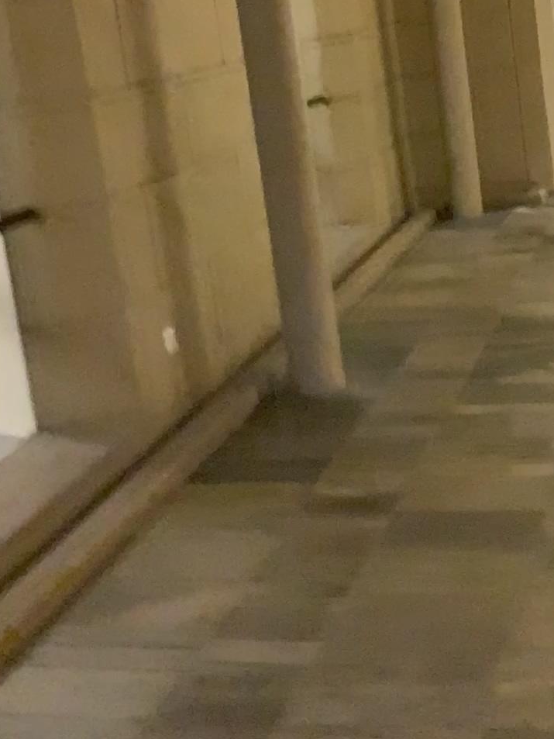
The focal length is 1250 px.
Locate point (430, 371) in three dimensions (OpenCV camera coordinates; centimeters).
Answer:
(61, 1, 496)

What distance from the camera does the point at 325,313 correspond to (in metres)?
5.00

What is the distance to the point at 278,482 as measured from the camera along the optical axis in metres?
4.15

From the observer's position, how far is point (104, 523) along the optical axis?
3887 mm

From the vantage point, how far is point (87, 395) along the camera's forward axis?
4.62 m

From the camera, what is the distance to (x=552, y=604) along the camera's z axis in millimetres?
3125

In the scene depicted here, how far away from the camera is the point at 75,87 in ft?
14.1

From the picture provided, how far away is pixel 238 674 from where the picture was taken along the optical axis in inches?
120

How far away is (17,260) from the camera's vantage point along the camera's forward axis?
4409 millimetres

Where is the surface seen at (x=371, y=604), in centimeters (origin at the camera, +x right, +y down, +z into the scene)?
(24, 59, 327)

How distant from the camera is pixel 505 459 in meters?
4.03

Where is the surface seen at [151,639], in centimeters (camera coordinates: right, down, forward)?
(-31, 67, 326)
